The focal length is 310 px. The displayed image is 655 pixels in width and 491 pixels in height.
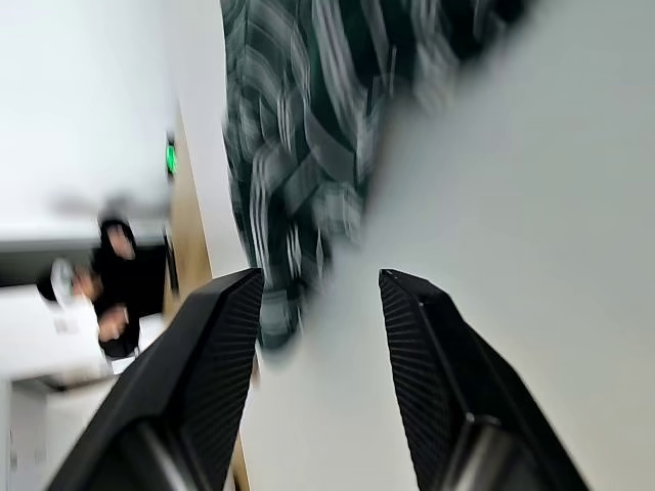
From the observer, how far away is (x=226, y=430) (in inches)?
2.77

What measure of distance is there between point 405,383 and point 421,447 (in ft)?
0.045

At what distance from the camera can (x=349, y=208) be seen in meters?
0.165

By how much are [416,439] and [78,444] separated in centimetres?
6.2

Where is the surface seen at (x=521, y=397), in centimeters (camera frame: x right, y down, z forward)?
(3.5, 2.5, 5.7)

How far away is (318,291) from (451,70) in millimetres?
138

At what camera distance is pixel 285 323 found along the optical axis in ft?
0.730

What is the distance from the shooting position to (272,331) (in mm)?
228

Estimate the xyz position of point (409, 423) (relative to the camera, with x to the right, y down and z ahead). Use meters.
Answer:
(0.019, 0.038, 0.073)

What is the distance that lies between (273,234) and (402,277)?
0.447 feet

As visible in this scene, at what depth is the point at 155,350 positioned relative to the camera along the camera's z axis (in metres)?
0.059

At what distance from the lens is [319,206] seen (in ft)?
0.595

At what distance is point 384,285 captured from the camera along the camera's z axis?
0.097m

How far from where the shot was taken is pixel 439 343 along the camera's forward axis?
61 mm

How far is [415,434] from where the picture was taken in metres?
0.069

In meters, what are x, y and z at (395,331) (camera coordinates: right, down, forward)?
(0.018, 0.019, 0.084)
